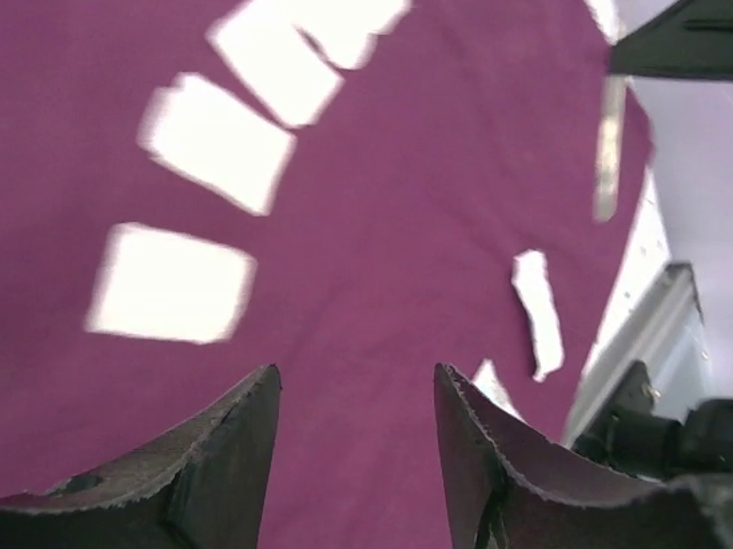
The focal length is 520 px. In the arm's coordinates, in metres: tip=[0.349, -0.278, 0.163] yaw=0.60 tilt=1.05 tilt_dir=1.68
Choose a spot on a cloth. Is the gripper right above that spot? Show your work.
Cloth: at (447, 160)
Going straight down, the gripper lands at: (181, 340)
Offset right in the picture ~ 0.195 m
Offset up in the picture ~ 0.124 m
Picture right, in the arm's axes = (cos(yaw), sin(yaw)) = (cos(0.60), sin(0.60)) = (0.825, 0.565)
Picture up, in the arm's axes = (-sin(yaw), cos(yaw)) = (-0.565, 0.825)
Move = offset right * picture right + offset up * picture up = 0.195 * (0.825, 0.565) + 0.124 * (-0.565, 0.825) = (0.091, 0.212) m
Goal = tip + move = (0.349, -0.278) + (0.091, 0.212) = (0.440, -0.066) m
Length of the move = sqrt(0.091**2 + 0.212**2) = 0.231 m
Lined up (within 0.02 m)? 0.231 >= 0.02, so no
